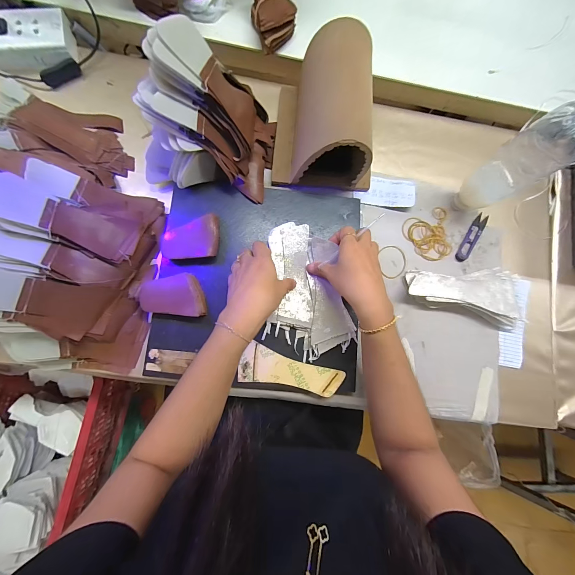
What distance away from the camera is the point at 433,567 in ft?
0.57

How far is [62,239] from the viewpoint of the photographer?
34.1 cm

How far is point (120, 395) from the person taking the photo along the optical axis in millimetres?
705

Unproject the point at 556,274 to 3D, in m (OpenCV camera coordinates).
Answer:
(0.480, -0.023, 0.491)

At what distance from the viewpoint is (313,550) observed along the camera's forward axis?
0.19 m

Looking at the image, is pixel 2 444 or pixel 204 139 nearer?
pixel 204 139

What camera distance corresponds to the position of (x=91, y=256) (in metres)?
0.36

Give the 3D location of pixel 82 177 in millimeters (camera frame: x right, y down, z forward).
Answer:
(-287, -154, 386)

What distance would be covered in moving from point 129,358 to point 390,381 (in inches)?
14.51

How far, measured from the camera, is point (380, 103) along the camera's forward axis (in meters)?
0.53

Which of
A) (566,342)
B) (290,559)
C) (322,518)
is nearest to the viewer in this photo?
(290,559)

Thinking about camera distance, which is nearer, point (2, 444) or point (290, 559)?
point (290, 559)

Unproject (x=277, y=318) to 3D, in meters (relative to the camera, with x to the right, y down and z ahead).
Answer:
(-0.015, 0.045, 0.400)

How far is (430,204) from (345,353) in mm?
303

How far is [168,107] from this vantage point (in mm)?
333

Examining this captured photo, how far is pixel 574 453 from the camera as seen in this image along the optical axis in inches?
49.26

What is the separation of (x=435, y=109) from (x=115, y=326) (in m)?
0.65

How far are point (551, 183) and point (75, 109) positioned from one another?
842 mm

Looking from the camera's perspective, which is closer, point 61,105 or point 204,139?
point 204,139

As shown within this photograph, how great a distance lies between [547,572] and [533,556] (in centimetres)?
7.1

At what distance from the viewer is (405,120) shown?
0.52 meters

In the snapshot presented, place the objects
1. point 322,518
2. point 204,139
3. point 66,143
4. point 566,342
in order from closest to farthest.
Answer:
point 322,518
point 204,139
point 66,143
point 566,342

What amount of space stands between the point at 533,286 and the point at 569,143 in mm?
270
